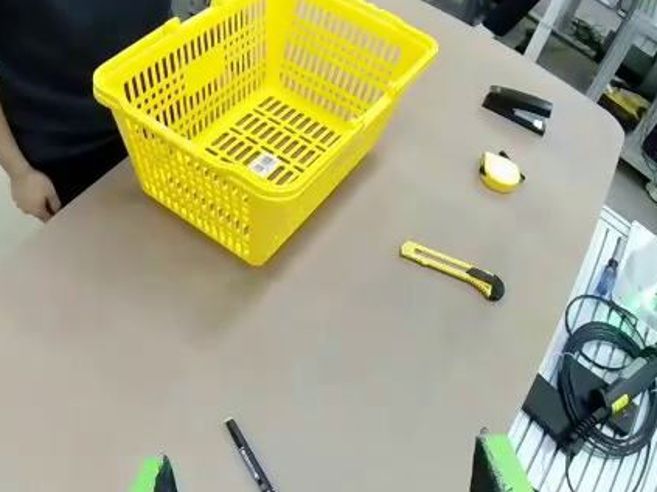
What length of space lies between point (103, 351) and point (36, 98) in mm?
405

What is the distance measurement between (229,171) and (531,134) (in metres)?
0.624

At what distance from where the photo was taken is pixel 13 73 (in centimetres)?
68.8

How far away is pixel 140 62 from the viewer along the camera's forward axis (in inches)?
22.48

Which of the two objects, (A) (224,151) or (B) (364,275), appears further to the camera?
(A) (224,151)

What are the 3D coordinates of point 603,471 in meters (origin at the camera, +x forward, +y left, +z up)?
(0.750, -0.431, -0.337)

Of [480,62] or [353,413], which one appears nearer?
[353,413]

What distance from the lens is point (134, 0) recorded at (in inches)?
27.90

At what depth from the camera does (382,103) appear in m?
0.588

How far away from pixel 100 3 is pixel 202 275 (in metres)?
0.396

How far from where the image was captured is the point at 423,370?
0.631 m

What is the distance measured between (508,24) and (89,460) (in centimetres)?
256.5

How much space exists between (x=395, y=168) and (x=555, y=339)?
15.22 inches

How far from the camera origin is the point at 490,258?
744mm

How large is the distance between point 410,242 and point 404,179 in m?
0.118

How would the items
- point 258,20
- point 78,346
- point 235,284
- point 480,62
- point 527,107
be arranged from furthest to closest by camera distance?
point 480,62 → point 527,107 → point 258,20 → point 235,284 → point 78,346

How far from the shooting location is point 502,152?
2.852 ft

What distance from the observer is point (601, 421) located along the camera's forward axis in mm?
771

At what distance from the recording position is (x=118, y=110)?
0.527 m

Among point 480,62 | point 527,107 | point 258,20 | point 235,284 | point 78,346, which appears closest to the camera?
point 78,346

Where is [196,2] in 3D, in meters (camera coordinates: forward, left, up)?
(1.682, 0.415, 0.799)

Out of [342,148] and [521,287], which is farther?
[521,287]

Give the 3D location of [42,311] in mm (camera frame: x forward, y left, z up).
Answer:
(576, 322, -70)
